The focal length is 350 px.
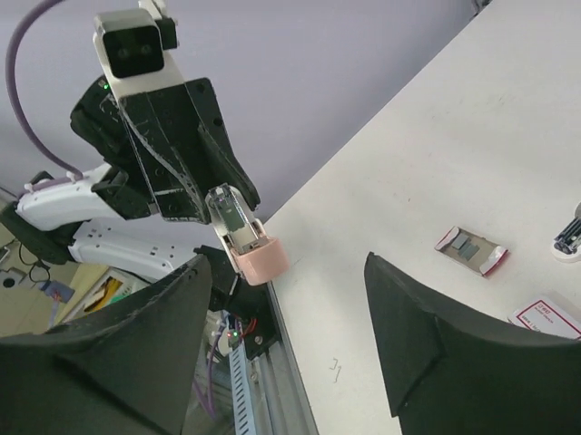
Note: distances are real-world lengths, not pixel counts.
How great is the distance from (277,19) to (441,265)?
58.7 cm

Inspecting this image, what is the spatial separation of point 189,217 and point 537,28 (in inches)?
24.92

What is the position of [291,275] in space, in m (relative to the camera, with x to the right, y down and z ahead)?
(0.000, 0.099, 0.624)

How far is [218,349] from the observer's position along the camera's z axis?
25.67 inches

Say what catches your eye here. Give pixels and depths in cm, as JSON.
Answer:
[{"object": "table", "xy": [436, 145], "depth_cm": 56.2}, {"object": "red-and-white box", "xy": [546, 316], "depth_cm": 30.1}]

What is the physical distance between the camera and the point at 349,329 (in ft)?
1.517

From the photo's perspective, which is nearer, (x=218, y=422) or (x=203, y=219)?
(x=203, y=219)

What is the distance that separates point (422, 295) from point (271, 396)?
0.457 m

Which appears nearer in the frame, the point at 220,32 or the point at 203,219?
the point at 203,219

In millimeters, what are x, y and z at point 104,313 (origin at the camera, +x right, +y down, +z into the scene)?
(-45, 23, 85)

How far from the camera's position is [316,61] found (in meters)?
0.768

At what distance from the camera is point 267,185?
2.871ft

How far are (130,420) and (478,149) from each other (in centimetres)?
53.1

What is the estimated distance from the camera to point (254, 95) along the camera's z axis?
2.536 ft

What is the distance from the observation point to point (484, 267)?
1.228ft

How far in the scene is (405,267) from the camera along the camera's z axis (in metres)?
0.459

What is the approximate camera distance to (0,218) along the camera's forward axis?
493 mm
